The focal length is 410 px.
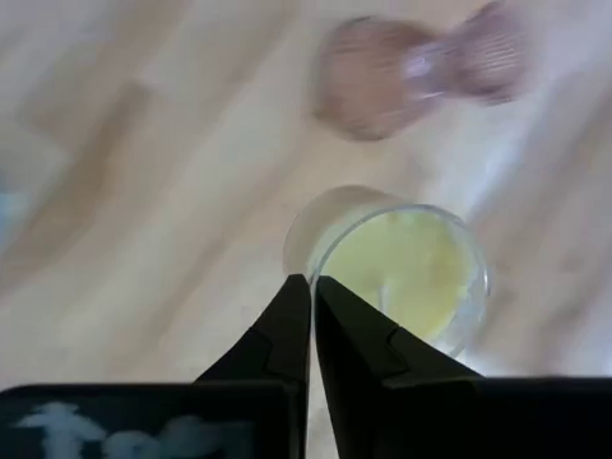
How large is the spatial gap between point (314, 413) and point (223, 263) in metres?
0.126

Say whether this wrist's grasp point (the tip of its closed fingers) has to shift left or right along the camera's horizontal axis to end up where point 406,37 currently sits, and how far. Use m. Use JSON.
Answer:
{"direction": "right", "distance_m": 0.057}

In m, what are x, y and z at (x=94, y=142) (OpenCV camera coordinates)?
(-0.099, -0.041, 0.189)

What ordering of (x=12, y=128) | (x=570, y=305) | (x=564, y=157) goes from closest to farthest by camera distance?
(x=12, y=128) < (x=564, y=157) < (x=570, y=305)

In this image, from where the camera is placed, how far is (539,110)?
0.319m

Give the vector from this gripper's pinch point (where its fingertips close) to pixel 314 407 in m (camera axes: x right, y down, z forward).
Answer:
(0.002, 0.100, 0.169)

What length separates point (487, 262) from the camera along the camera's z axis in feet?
1.066

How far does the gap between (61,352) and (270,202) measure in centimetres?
13.3

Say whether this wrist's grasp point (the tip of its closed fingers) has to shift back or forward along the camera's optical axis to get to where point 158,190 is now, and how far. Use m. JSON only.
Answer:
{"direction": "forward", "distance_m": 0.097}

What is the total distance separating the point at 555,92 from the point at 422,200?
14.3 cm

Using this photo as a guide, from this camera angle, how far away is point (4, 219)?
0.178 meters

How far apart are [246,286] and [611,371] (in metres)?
0.407

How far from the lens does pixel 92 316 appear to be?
203mm

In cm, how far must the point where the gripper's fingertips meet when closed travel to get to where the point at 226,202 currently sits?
12.8

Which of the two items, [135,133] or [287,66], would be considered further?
[287,66]

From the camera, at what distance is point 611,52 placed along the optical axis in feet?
1.124

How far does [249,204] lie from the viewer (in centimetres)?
23.0

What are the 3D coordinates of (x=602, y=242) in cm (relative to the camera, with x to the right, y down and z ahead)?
(26.5, 1.2, 38.7)

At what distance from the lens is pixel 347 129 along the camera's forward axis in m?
0.249

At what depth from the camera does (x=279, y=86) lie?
0.225 metres

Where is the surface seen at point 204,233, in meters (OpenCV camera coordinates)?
(-0.055, 0.002, 0.222)

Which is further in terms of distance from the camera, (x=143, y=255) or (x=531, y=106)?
(x=531, y=106)

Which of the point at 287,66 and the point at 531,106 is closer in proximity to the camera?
the point at 287,66

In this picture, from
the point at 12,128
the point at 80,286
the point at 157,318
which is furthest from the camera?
the point at 157,318

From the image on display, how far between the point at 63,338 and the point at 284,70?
179 mm

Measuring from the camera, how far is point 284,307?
0.279 feet

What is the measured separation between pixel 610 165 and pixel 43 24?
42.5 centimetres
